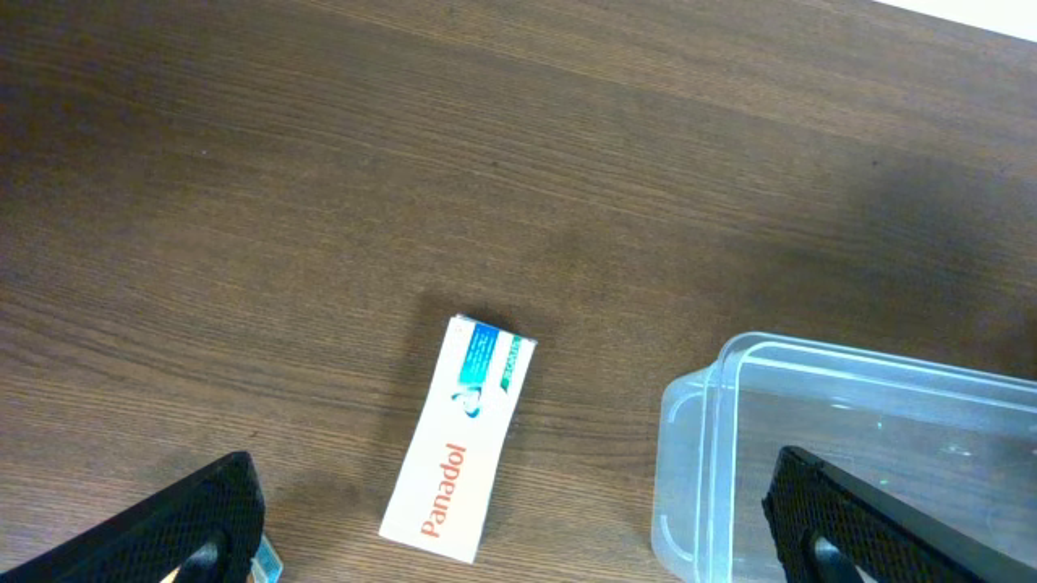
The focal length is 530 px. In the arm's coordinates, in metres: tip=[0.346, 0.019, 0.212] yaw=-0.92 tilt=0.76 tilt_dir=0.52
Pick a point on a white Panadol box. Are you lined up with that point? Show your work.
White Panadol box: at (459, 438)
Going straight down, the gripper lands at: (470, 461)
Gap right in the image: about -0.007 m
Gap up in the image: about 0.011 m
Image right, in the arm's axes = (cos(yaw), sin(yaw)) = (cos(-0.92), sin(-0.92)) = (0.606, -0.796)
Image up, in the arm's axes = (-sin(yaw), cos(yaw)) = (0.796, 0.606)
Move = gap right * image right + gap up * image up = -0.007 * (0.606, -0.796) + 0.011 * (0.796, 0.606) = (0.005, 0.012) m
New position = tip + move = (0.346, 0.019) + (0.005, 0.012) = (0.351, 0.031) m
Distance to move = sqrt(0.005^2 + 0.012^2) = 0.013 m
Lined up (within 0.02 m)? 0.013 < 0.02, so yes
